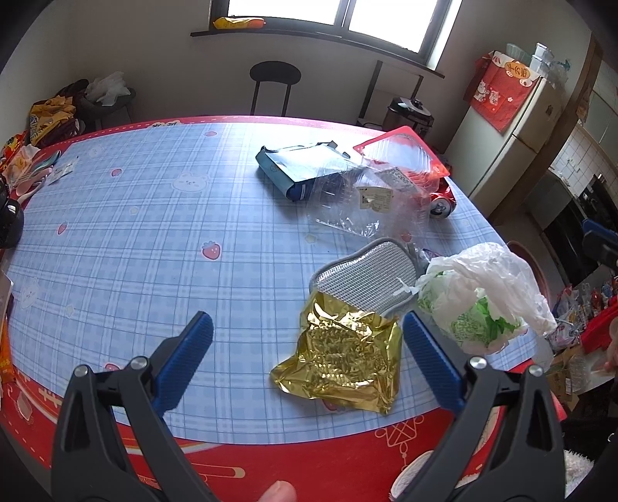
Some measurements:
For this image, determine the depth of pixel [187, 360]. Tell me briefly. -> Measured from the camera, pixel [187, 360] is 0.080m away.
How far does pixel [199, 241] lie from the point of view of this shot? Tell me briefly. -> Seen from the camera, pixel [199, 241] lies at a depth of 0.295m.
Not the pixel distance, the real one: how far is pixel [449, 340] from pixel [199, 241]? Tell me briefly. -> Measured in 3D, the distance from pixel [449, 340] to pixel [199, 241] is 0.300m.
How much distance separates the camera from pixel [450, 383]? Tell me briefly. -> Pixel [450, 383] has a depth from the camera of 0.062m.
